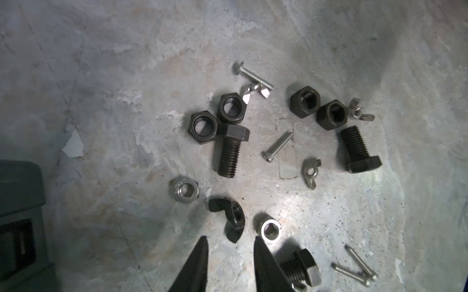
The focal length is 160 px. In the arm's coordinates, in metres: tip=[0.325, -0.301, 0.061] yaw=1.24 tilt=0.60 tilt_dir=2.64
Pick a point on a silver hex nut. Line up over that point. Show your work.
Silver hex nut: pixel (271, 230)
Spot straight below the gripper: (226, 221)
Offset right in the image ≈ 0.042 m
Offset up in the image ≈ -0.013 m
Image right, in the arm's axes = (cos(yaw), sin(yaw)) = (cos(1.24), sin(1.24)) = (0.325, 0.946)
Image up, in the arm's axes = (-sin(yaw), cos(yaw)) = (-0.946, 0.325)
Move = offset right × image right + offset up × image up = 0.042 × (0.325, 0.946) + (-0.013) × (-0.946, 0.325) = (0.026, 0.036) m
Target = tip + move = (0.325, -0.301) + (0.026, 0.036) = (0.351, -0.265) m
Length of the move = √(0.026² + 0.036²) = 0.044 m
Lined up before the move (within 0.02 m)? 0.044 ≥ 0.02, so no
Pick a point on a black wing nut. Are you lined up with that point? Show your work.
Black wing nut: pixel (235, 214)
Spot straight below the gripper: (226, 221)
Offset right in the image ≈ 0.007 m
Offset up in the image ≈ 0.004 m
Image right, in the arm's axes = (cos(yaw), sin(yaw)) = (cos(1.24), sin(1.24)) = (0.325, 0.946)
Image up, in the arm's axes = (-sin(yaw), cos(yaw)) = (-0.946, 0.325)
Move = offset right × image right + offset up × image up = 0.007 × (0.325, 0.946) + 0.004 × (-0.946, 0.325) = (-0.002, 0.008) m
Target = tip + move = (0.325, -0.301) + (-0.002, 0.008) = (0.323, -0.293) m
Length of the move = √((-0.002)² + 0.008²) = 0.008 m
Lined up (within 0.02 m)? 0.008 < 0.02, so yes
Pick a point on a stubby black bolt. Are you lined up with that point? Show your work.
Stubby black bolt: pixel (229, 151)
Spot straight below the gripper: (226, 221)
Offset right in the image ≈ 0.001 m
Offset up in the image ≈ 0.051 m
Image right, in the arm's axes = (cos(yaw), sin(yaw)) = (cos(1.24), sin(1.24)) = (0.325, 0.946)
Image up, in the arm's axes = (-sin(yaw), cos(yaw)) = (-0.946, 0.325)
Move = offset right × image right + offset up × image up = 0.001 × (0.325, 0.946) + 0.051 × (-0.946, 0.325) = (-0.048, 0.018) m
Target = tip + move = (0.325, -0.301) + (-0.048, 0.018) = (0.277, -0.283) m
Length of the move = √((-0.048)² + 0.018²) = 0.051 m
Lined up (within 0.02 m)? 0.051 ≥ 0.02, so no
